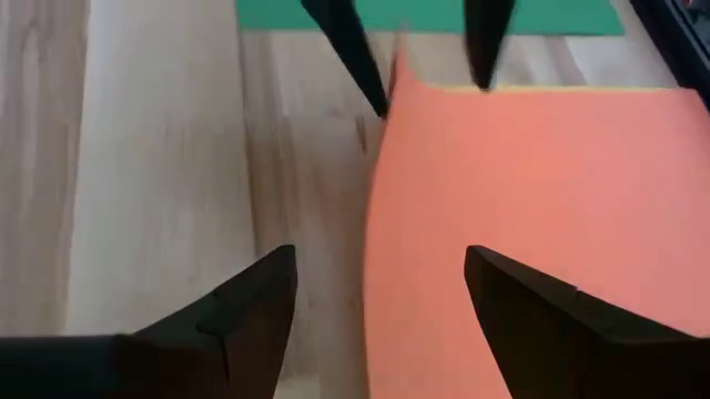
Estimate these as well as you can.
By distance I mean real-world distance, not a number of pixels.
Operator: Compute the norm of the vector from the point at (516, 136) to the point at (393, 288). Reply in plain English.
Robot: I get 11.9 cm.
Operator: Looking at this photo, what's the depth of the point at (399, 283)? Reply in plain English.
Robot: That's 15.8 cm.
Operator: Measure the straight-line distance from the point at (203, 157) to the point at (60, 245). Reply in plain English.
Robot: 6.6 cm or so.
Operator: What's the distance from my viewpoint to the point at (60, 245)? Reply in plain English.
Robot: 14.4 cm.
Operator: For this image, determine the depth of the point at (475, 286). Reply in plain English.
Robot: Around 9.9 cm.
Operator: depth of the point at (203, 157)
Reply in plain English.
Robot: The depth is 16.8 cm.
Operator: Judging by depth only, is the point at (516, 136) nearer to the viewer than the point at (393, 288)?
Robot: No
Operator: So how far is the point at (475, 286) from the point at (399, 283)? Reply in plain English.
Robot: I'd say 6.1 cm.
